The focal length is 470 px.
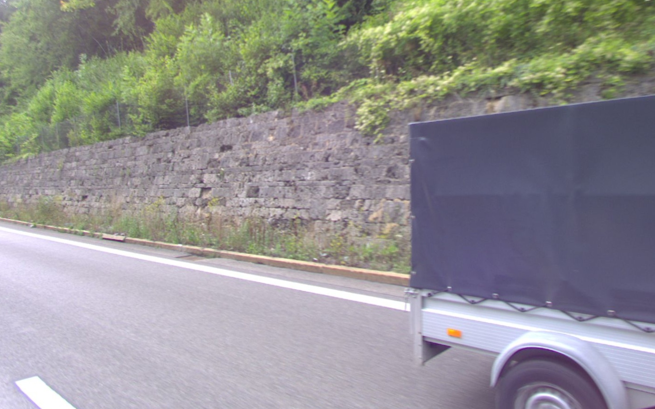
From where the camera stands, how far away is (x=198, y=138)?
527 inches

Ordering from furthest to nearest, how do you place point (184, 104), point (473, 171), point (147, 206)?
point (184, 104)
point (147, 206)
point (473, 171)

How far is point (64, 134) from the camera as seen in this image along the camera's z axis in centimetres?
2442

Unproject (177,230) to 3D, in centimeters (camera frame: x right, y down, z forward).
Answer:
(-387, 65, 1226)

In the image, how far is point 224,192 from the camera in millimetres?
11951

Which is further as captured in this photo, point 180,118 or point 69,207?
point 69,207

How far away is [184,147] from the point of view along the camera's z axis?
45.9 feet

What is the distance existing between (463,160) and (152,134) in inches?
572

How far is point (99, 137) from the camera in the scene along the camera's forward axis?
64.8 ft

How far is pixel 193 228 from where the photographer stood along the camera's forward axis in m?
11.6

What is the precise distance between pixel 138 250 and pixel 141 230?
4.73ft

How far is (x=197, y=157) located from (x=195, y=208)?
4.94 feet

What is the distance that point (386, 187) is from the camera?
322cm

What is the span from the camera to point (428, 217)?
2986 mm

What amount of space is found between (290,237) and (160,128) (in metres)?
9.43

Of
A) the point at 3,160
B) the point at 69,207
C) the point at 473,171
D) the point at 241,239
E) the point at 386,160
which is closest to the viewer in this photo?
the point at 473,171

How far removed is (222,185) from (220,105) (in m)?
2.71

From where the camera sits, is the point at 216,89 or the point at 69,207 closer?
the point at 216,89

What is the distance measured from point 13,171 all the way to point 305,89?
23.5 m

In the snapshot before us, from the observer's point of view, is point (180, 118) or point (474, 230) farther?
point (180, 118)

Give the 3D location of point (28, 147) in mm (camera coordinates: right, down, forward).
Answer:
(-17086, -3176, 27268)

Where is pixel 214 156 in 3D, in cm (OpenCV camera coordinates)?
(-304, -126, 1265)

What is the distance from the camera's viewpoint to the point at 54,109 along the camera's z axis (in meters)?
27.0
